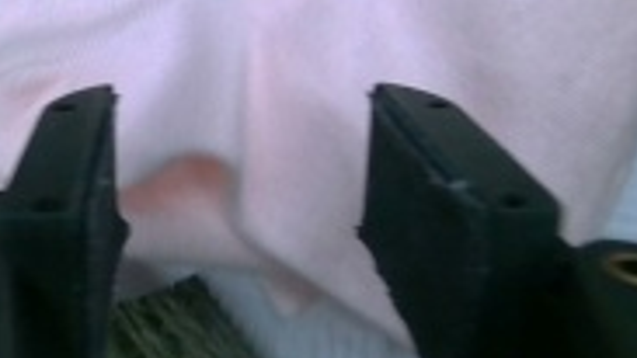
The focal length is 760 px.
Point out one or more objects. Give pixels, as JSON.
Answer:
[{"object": "pink sock", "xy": [346, 33]}]

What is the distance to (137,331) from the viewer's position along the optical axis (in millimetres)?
181

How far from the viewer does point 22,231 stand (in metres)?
0.069

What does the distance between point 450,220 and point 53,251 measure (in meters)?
0.040

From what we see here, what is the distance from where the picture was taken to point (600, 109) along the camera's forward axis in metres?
0.126

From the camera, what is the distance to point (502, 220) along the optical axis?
76mm

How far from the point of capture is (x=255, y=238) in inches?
4.78

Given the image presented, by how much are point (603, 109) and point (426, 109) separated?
41 millimetres

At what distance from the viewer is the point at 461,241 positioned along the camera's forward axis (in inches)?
3.12

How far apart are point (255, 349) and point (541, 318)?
0.103 m

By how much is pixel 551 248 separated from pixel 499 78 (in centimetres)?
5.4

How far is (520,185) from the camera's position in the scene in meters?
0.081

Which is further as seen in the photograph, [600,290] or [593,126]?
[593,126]

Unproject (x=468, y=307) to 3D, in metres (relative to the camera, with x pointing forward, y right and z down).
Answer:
(0.079, 0.014, 0.012)

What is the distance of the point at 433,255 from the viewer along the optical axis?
0.279 feet

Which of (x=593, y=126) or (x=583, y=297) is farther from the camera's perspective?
(x=593, y=126)

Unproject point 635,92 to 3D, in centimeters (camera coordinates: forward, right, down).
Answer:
(12.7, 4.8, -1.4)

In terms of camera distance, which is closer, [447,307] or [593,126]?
[447,307]
